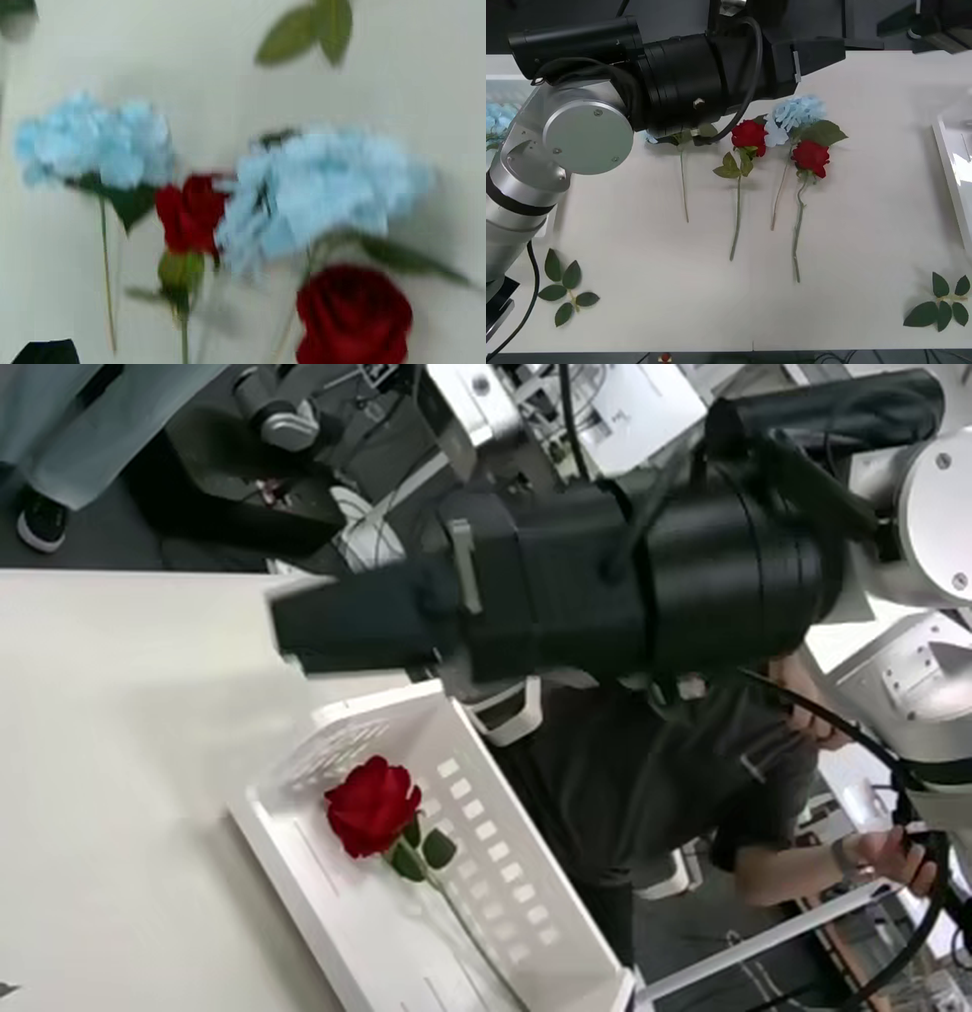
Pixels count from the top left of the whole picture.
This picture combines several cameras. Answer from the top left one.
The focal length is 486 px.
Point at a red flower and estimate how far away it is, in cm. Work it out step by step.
Pixel: (354, 326)
Edges: (304, 328), (410, 328)
Size in pixels = 410 - 304 = 106 px
Real size ≈ 7.5 cm
Distance = focal length · real size / size in pixels = 486 · 7.5 / 106 = 34.4 cm
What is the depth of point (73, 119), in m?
0.457
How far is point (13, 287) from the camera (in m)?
0.635
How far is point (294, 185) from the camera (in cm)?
30.7
